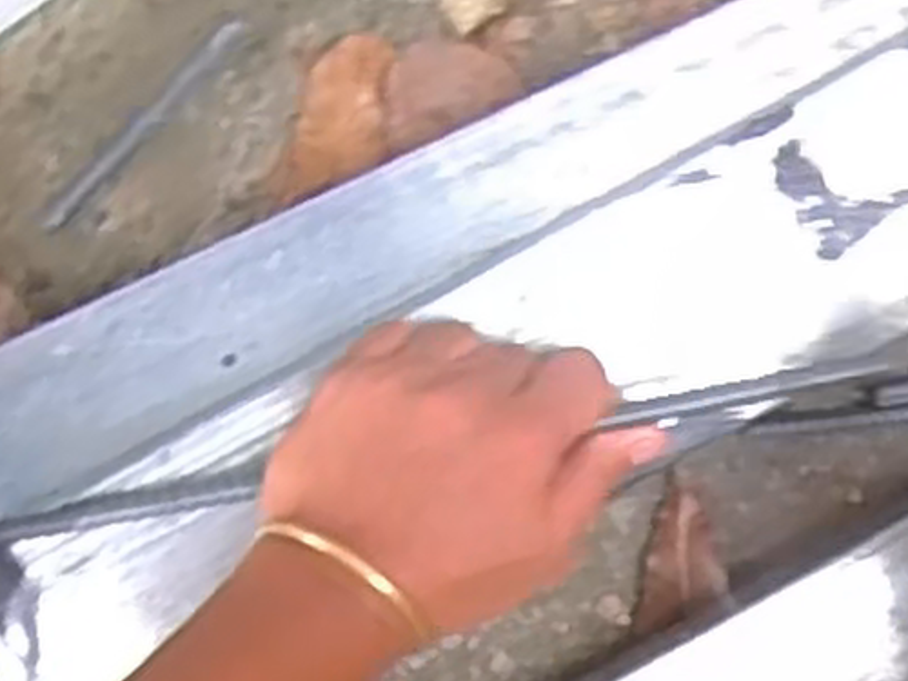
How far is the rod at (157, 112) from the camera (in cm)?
63.1
